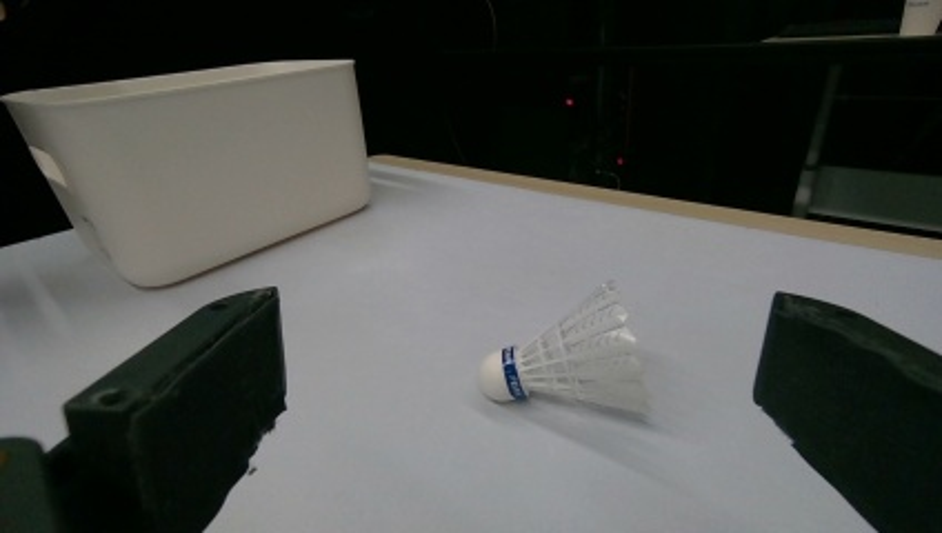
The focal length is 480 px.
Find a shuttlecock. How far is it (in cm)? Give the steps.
Location: (567, 360)
Endpoints: (500, 349), (636, 349)
Span in pixels = 636 - 500 = 136 px
Physical span: about 6.6 cm
Distance = focal length * physical span / span in pixels = 480 * 6.6 / 136 = 23.3 cm
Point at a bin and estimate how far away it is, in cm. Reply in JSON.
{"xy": [201, 156], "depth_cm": 37.6}
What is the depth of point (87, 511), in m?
0.055
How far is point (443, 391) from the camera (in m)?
0.257
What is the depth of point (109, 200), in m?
0.347
